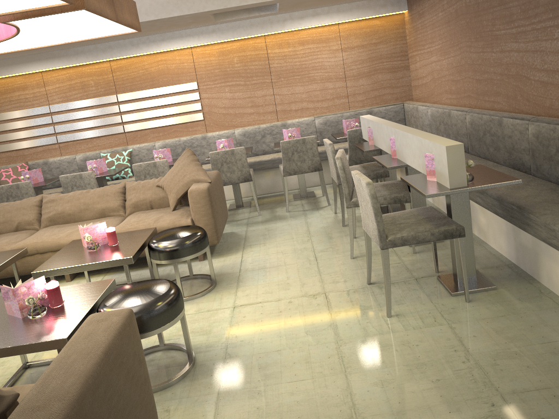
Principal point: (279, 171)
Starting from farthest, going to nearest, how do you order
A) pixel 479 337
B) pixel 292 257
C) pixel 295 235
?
pixel 295 235, pixel 292 257, pixel 479 337

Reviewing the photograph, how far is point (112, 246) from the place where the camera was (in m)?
3.39

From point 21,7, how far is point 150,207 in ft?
7.53

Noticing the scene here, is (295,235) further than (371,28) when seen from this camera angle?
No

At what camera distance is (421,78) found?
5920 millimetres

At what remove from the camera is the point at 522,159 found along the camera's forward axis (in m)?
3.38

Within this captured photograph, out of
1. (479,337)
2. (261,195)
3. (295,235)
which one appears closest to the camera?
(479,337)

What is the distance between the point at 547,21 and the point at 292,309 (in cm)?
246

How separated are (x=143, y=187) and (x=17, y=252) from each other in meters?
1.15

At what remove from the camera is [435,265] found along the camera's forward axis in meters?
3.08

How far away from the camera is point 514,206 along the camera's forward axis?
9.04 feet

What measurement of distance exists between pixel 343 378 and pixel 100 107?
17.3 ft

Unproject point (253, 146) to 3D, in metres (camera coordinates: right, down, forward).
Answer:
(-0.34, -0.33, 6.32)

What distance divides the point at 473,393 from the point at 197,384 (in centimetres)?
124

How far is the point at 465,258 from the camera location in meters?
2.81

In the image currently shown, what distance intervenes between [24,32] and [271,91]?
3.65 metres

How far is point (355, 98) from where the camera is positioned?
21.0 ft

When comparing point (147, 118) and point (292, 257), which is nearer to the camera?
point (292, 257)

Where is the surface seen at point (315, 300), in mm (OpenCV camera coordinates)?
(221, 799, 2981)

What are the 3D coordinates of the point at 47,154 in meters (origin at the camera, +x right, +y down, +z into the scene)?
(-3.11, -0.23, 6.47)

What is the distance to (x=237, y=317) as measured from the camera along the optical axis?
9.59 ft

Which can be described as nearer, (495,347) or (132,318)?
(132,318)

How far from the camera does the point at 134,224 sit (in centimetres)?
398
